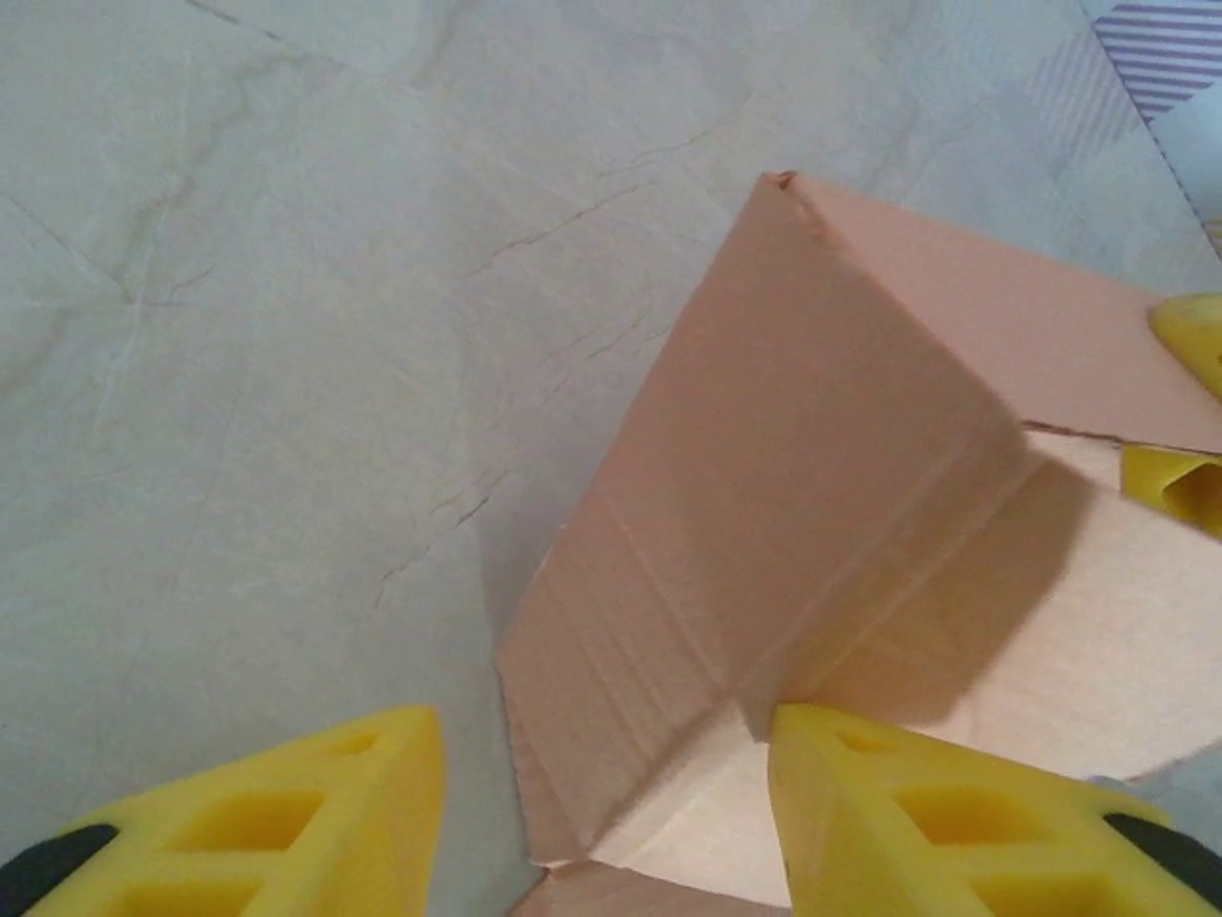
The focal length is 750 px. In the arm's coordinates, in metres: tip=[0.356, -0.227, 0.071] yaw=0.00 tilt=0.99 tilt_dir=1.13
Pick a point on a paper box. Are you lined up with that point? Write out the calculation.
Paper box: pixel (821, 514)
Going straight down, the gripper lands at: (443, 756)
Offset right in the image ≈ 0.007 m
Offset up in the image ≈ 0.022 m
Image right, in the arm's axes = (cos(yaw), sin(yaw)) = (cos(0.00), sin(0.00)) = (1.000, 0.000)
Image up, in the arm's axes = (-sin(yaw), cos(yaw)) = (0.000, 1.000)
Move = offset right × image right + offset up × image up = 0.007 × (1.000, 0.000) + 0.022 × (0.000, 1.000) = (0.007, 0.022) m
Goal = tip + move = (0.356, -0.227) + (0.007, 0.022) = (0.363, -0.205) m
Length of the move = √(0.007² + 0.022²) = 0.023 m
Lined up (within 0.02 m)? 0.023 ≥ 0.02, so no
